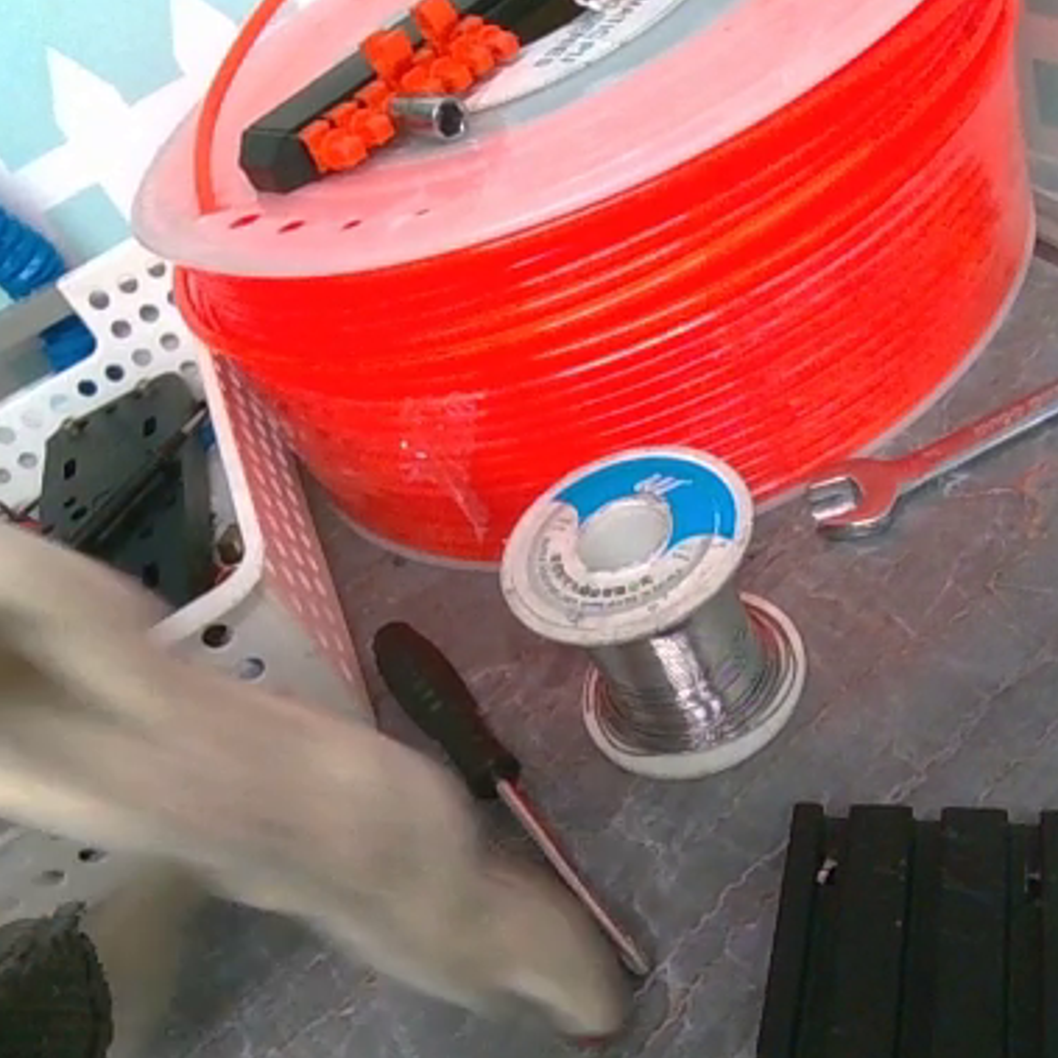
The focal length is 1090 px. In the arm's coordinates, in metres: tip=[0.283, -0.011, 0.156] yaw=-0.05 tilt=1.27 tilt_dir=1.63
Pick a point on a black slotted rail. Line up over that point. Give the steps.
Black slotted rail: pixel (905, 1042)
Spot straight below the gripper: below the image
Error right in the image: about 0.018 m
Error up in the image: about 0.042 m
Image right, in the arm's axes = (cos(yaw), sin(yaw)) = (cos(-0.05), sin(-0.05)) = (0.999, -0.050)
Image up, in the arm's axes = (-sin(yaw), cos(yaw)) = (0.050, 0.999)
Move = error right * image right + error up * image up = 0.018 * (0.999, -0.050) + 0.042 * (0.050, 0.999) = (0.020, 0.041) m
Target = tip + move = (0.283, -0.011) + (0.020, 0.041) = (0.303, 0.030) m
Distance to move = sqrt(0.020^2 + 0.041^2) = 0.046 m
Lined up already (within 0.02 m)? 0.046 >= 0.02, so no
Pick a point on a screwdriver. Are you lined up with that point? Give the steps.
Screwdriver: pixel (453, 735)
Spot straight below the gripper: below the image
Error right in the image: about -0.090 m
Error up in the image: about 0.146 m
Image right, in the arm's axes = (cos(yaw), sin(yaw)) = (cos(-0.05), sin(-0.05)) = (0.999, -0.050)
Image up, in the arm's axes = (-sin(yaw), cos(yaw)) = (0.050, 0.999)
Move = error right * image right + error up * image up = -0.090 * (0.999, -0.050) + 0.146 * (0.050, 0.999) = (-0.083, 0.150) m
Target = tip + move = (0.283, -0.011) + (-0.083, 0.150) = (0.200, 0.139) m
Distance to move = sqrt((-0.083)^2 + 0.150^2) = 0.171 m
Lined up (within 0.02 m)? 0.171 >= 0.02, so no
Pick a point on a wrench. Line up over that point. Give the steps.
Wrench: pixel (1020, 420)
Spot straight below the gripper: below the image
Error right in the image: about 0.086 m
Error up in the image: about 0.224 m
Image right, in the arm's axes = (cos(yaw), sin(yaw)) = (cos(-0.05), sin(-0.05)) = (0.999, -0.050)
Image up, in the arm's axes = (-sin(yaw), cos(yaw)) = (0.050, 0.999)
Move = error right * image right + error up * image up = 0.086 * (0.999, -0.050) + 0.224 * (0.050, 0.999) = (0.097, 0.219) m
Target = tip + move = (0.283, -0.011) + (0.097, 0.219) = (0.380, 0.208) m
Distance to move = sqrt(0.097^2 + 0.219^2) = 0.240 m
Lined up already (within 0.02 m)? 0.240 >= 0.02, so no
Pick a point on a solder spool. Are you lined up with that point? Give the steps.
Solder spool: pixel (649, 595)
Spot straight below the gripper: below the image
Error right in the image: about -0.017 m
Error up in the image: about 0.131 m
Image right, in the arm's axes = (cos(yaw), sin(yaw)) = (cos(-0.05), sin(-0.05)) = (0.999, -0.050)
Image up, in the arm's axes = (-sin(yaw), cos(yaw)) = (0.050, 0.999)
Move = error right * image right + error up * image up = -0.017 * (0.999, -0.050) + 0.131 * (0.050, 0.999) = (-0.010, 0.132) m
Target = tip + move = (0.283, -0.011) + (-0.010, 0.132) = (0.273, 0.121) m
Distance to move = sqrt((-0.010)^2 + 0.132^2) = 0.132 m
Lined up (within 0.02 m)? 0.132 >= 0.02, so no
